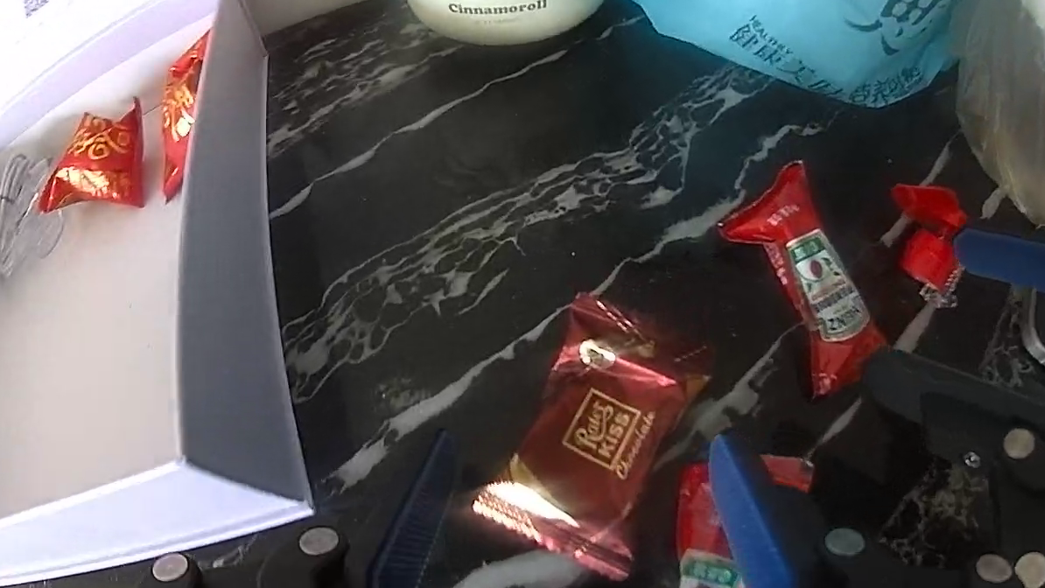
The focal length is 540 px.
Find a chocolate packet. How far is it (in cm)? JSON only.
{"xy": [619, 388], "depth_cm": 13.7}
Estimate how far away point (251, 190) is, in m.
0.165
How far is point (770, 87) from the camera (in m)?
0.215
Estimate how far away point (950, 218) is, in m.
0.157
